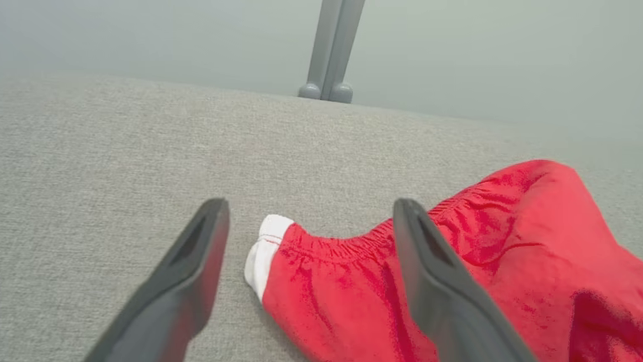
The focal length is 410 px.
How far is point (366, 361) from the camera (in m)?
0.181
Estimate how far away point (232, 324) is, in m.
0.211
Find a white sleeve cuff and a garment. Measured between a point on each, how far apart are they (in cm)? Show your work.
White sleeve cuff: at (275, 224), depth ≈ 22.9 cm
Garment: at (622, 335), depth ≈ 16.3 cm
Offset in the image plane ≈ 15.1 cm
Depth offset = 22.9 - 16.3 = 6.6 cm
Straight-line distance = √(offset in the image plane² + depth offset²) = √(15.1² + 6.6²) = 16.5 cm
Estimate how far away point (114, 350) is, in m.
0.065
